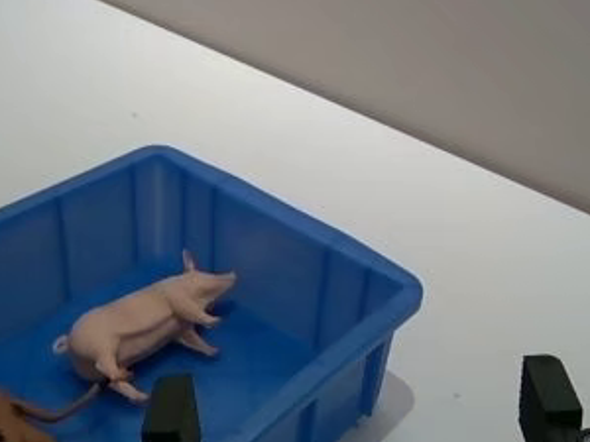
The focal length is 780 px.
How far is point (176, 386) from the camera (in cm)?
16.7
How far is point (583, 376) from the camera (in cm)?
40.9
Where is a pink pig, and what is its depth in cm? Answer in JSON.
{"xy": [124, 331], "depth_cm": 35.9}
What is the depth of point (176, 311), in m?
0.378
